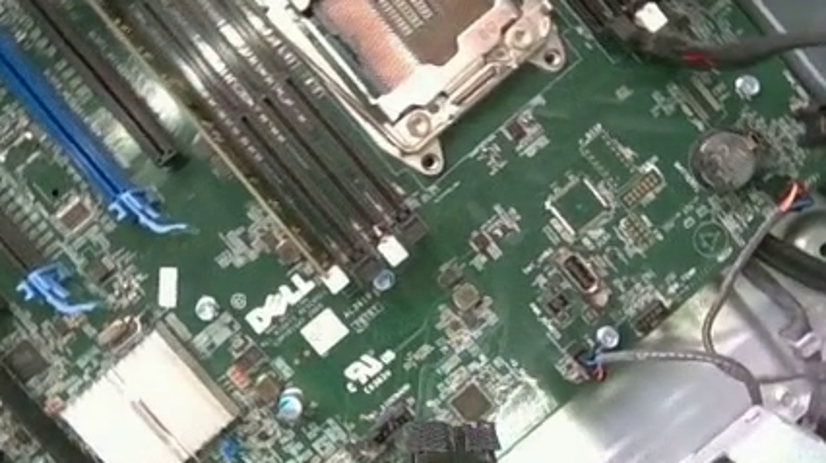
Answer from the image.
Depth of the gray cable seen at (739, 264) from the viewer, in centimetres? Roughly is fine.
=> 25
